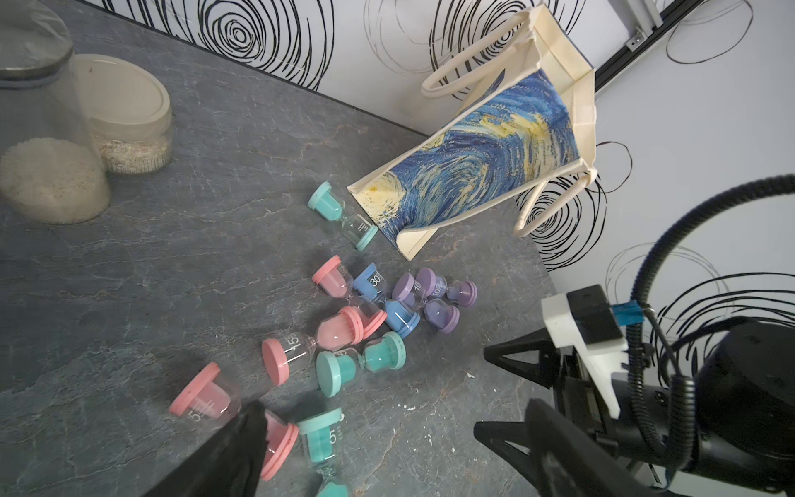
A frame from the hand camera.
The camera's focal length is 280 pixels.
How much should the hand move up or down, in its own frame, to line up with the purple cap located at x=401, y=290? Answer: Shift 5.5 in down.
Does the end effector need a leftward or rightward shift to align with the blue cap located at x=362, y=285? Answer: Left, no doubt.
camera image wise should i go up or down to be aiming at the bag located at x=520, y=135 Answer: It's up.
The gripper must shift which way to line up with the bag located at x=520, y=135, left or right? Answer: From what I can see, right.
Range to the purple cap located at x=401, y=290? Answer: Looks like 15.7 in.
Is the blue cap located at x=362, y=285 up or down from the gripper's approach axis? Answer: Shift down.
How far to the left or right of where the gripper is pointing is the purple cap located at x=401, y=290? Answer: 0.4 in right, approximately.
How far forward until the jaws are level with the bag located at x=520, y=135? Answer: About 12.0 in along the axis.
